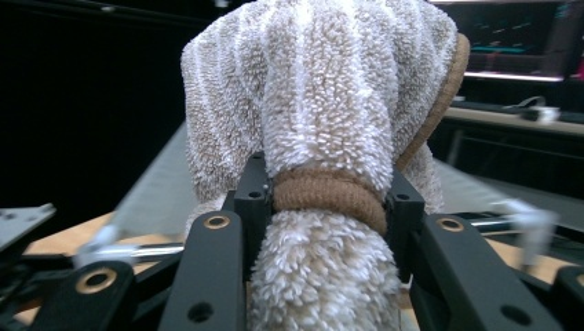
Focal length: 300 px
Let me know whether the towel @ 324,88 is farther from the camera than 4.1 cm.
yes
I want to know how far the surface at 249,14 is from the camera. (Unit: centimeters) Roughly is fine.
11 cm
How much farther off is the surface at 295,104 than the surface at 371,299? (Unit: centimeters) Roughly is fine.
2 cm
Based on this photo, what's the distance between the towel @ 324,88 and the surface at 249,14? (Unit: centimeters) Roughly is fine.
5 cm
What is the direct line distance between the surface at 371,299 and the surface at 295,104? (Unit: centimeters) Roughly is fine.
5 cm
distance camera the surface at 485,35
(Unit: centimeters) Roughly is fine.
136 cm
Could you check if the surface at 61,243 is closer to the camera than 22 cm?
no
